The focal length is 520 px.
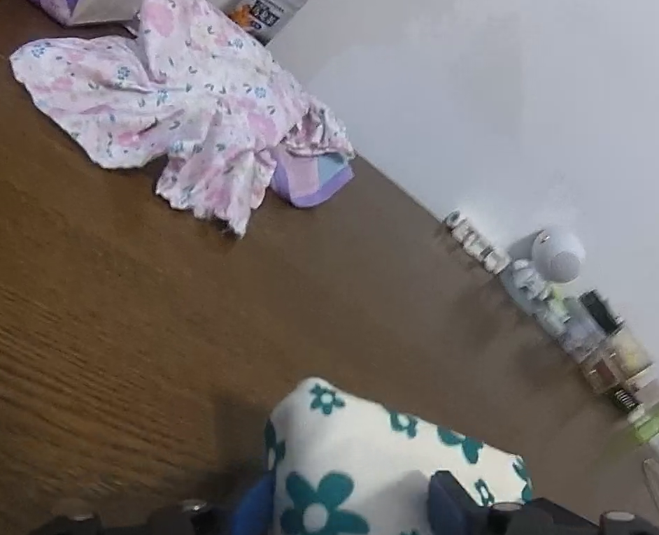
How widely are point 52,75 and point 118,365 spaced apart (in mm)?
220

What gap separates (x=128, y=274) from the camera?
226 millimetres

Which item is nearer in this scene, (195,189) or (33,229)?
(33,229)

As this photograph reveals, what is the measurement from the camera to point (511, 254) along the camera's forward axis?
2.584 feet

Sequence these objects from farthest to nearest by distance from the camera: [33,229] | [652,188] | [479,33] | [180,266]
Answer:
[652,188], [479,33], [180,266], [33,229]

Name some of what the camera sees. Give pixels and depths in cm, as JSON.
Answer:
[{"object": "brown table", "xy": [3, 310], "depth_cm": 16.5}, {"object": "crumpled pink floral garment", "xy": [185, 114], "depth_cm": 31.8}]

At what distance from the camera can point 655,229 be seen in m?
0.750

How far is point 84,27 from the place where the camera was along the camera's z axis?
0.392 meters

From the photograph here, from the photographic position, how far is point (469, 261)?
27.66 inches

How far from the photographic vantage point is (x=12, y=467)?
12.7 centimetres

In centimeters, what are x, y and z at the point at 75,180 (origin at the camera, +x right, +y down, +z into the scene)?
(-13.1, -5.0, 24.6)

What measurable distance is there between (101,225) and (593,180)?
0.708m

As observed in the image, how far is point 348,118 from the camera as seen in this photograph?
67.6cm

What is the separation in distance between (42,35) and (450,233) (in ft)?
1.898

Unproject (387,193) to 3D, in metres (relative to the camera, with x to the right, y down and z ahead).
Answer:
(0.072, -0.093, 0.643)

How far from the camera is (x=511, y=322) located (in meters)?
0.632

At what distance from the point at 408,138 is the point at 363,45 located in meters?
0.144

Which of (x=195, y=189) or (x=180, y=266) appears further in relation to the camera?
(x=195, y=189)
